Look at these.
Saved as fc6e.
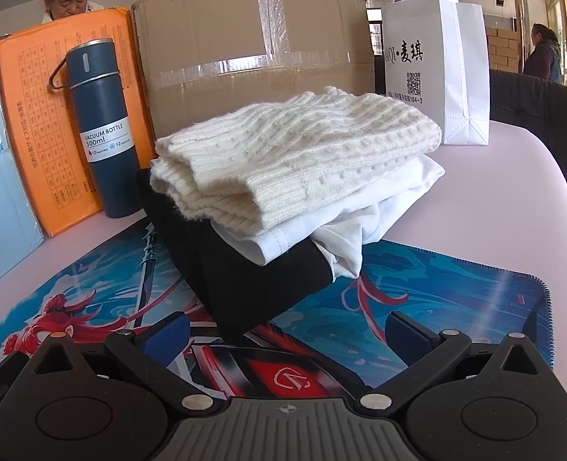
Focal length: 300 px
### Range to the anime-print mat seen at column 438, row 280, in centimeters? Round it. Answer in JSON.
{"estimate_cm": 18}

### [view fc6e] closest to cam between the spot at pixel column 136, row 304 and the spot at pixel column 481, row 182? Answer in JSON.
{"estimate": "spot at pixel column 136, row 304"}

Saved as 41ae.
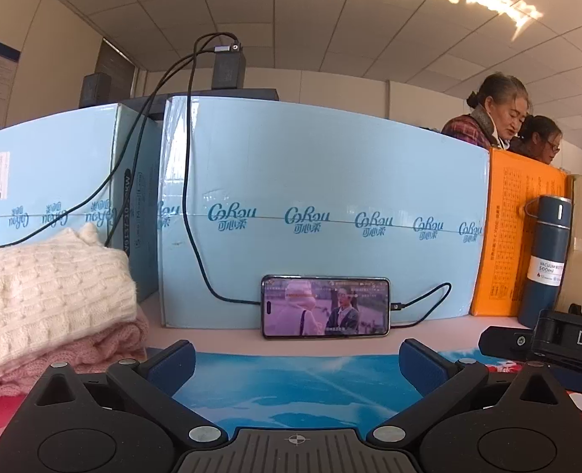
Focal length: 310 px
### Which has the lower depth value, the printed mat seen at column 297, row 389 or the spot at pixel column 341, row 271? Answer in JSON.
{"estimate": "printed mat seen at column 297, row 389"}

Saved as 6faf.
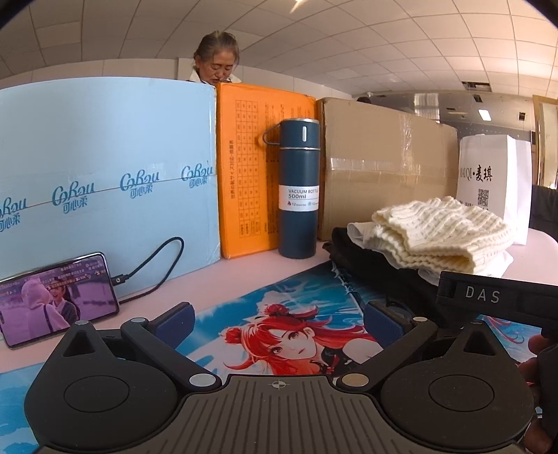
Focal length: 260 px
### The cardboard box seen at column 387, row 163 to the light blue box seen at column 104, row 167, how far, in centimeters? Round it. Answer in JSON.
{"estimate_cm": 50}

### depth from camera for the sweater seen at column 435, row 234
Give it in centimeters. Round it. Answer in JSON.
{"estimate_cm": 30}

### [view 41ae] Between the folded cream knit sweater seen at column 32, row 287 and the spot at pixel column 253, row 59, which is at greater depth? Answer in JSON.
{"estimate": "spot at pixel column 253, row 59"}

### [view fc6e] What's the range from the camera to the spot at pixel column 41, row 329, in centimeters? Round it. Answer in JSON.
{"estimate_cm": 18}

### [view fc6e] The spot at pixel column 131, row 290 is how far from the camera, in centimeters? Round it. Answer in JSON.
{"estimate_cm": 21}

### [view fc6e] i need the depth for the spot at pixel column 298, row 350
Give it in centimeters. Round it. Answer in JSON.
{"estimate_cm": 15}

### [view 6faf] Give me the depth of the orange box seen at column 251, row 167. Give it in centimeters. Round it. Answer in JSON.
{"estimate_cm": 40}

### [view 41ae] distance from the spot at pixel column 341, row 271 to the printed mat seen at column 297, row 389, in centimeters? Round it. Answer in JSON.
{"estimate_cm": 17}

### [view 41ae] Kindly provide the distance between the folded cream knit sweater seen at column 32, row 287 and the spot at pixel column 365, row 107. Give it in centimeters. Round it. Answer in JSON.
{"estimate_cm": 422}

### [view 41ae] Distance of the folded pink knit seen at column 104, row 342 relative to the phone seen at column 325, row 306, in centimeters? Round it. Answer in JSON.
{"estimate_cm": 25}

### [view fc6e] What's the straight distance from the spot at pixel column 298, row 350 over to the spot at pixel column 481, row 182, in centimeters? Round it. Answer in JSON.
{"estimate_cm": 31}

